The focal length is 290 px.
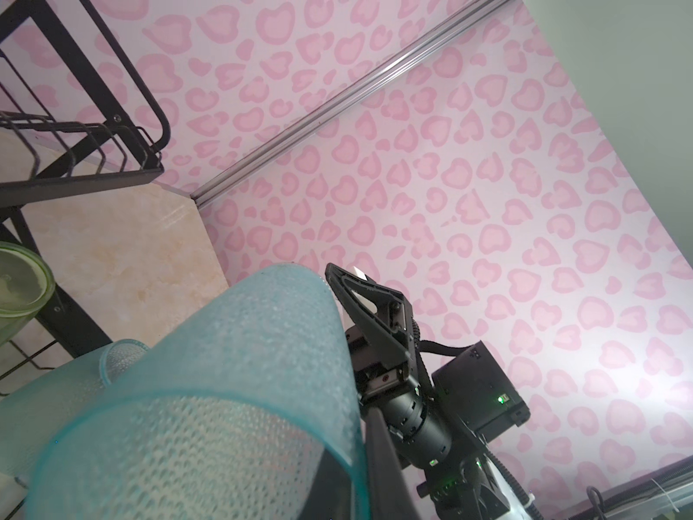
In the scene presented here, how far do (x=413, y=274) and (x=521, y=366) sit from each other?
304mm

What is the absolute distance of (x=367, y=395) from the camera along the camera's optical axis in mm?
226

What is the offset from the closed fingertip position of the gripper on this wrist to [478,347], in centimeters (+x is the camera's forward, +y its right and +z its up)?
(16.5, 11.7, -2.4)

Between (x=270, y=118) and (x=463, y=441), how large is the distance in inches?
27.56

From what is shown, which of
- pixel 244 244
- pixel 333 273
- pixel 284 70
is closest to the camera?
pixel 333 273

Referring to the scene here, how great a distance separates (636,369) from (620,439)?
14.0cm

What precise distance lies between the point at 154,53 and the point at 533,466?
1.027 m

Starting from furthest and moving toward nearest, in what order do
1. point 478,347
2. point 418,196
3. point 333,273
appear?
point 418,196 → point 478,347 → point 333,273

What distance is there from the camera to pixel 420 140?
2.308ft

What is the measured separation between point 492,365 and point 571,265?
1.735 feet

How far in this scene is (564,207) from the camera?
62.6cm

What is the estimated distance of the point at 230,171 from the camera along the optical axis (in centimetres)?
78.1

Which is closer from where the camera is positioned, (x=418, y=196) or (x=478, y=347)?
(x=478, y=347)

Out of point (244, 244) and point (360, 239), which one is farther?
point (244, 244)

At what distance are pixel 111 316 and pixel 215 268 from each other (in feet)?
0.946

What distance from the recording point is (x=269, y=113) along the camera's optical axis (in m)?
0.680

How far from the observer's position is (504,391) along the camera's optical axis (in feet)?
0.784

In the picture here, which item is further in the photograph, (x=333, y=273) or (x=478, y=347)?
(x=478, y=347)

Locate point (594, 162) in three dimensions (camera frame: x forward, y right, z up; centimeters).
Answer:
(61.6, 54.6, 20.2)

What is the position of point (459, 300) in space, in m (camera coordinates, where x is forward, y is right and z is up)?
(0.669, 0.264, -0.089)

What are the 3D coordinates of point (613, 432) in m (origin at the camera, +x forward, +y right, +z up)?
(0.589, 0.563, -0.340)

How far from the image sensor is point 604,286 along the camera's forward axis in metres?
0.602

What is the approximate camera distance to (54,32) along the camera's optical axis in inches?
9.73

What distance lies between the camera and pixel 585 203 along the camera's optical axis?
61.7 centimetres

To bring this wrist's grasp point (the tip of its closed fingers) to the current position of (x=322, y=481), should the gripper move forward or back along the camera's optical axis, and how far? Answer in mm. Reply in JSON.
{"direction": "back", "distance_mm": 29}

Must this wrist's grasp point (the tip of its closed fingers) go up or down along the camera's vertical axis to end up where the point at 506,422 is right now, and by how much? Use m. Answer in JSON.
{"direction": "down", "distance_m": 0.084}

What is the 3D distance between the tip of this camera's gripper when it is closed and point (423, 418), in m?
0.187
